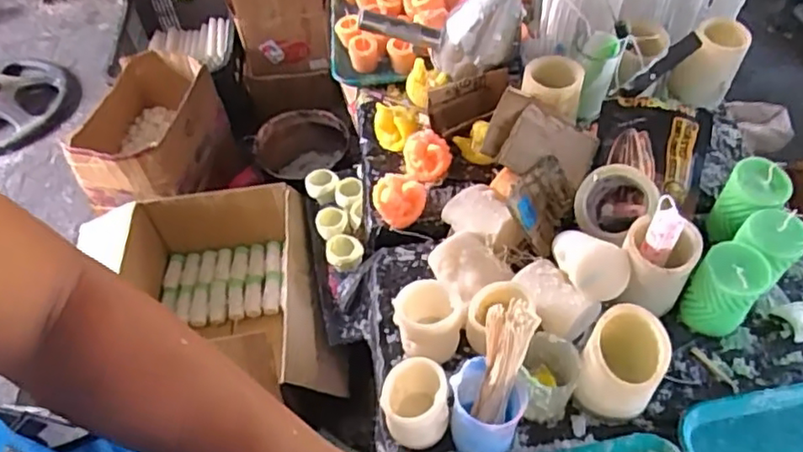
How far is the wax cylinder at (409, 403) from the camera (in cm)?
67.4
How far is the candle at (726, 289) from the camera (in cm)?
74.5
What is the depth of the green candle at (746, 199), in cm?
81.3
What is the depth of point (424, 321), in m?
0.704
